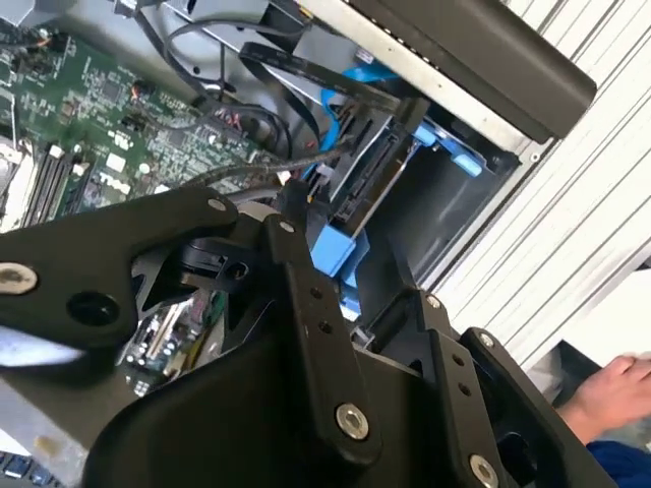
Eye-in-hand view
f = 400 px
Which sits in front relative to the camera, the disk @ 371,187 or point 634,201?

Looks like the disk @ 371,187.

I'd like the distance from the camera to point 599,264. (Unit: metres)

Close to 0.421 m.

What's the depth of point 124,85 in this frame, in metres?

0.314 m or so.

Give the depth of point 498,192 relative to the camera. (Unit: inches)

8.2 in, roughly.

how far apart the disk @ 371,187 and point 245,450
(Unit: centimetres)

About 17.5 cm, straight-line.

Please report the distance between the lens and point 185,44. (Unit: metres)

0.314 m or so.

